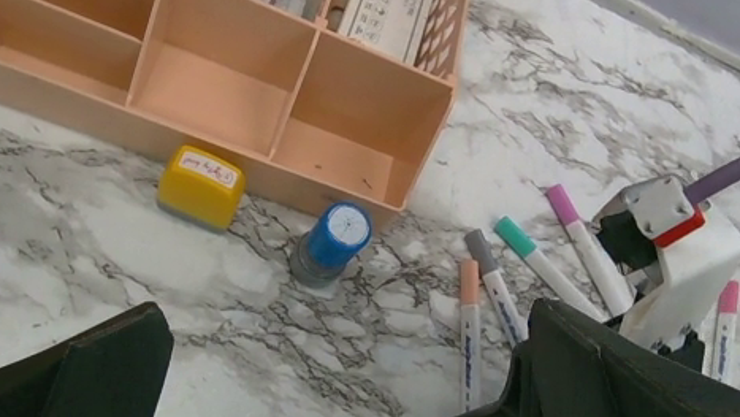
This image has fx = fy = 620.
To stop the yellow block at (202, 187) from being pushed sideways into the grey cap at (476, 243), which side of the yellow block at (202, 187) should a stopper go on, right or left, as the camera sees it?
right

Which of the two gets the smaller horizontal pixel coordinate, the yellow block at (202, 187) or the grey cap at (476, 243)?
the yellow block

